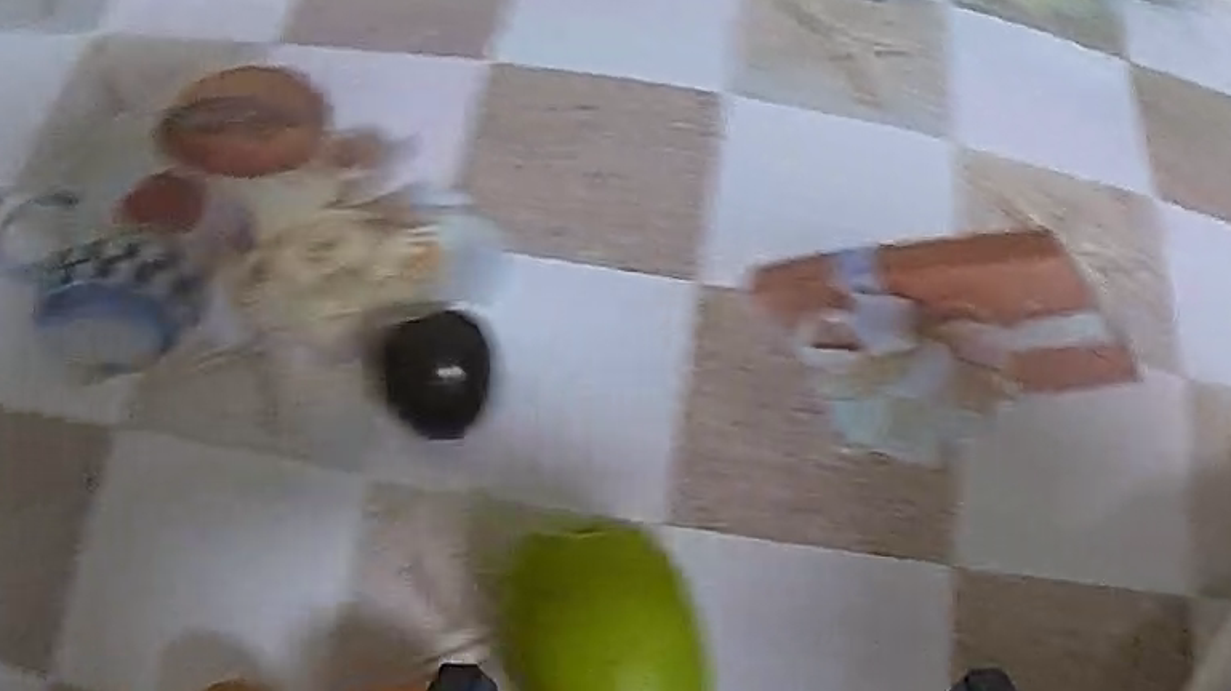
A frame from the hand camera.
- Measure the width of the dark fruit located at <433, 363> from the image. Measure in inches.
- Approximately 1.0 inches
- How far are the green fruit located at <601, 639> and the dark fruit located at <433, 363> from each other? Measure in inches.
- Approximately 2.7 inches
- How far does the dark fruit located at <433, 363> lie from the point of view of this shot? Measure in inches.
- Approximately 7.8 inches
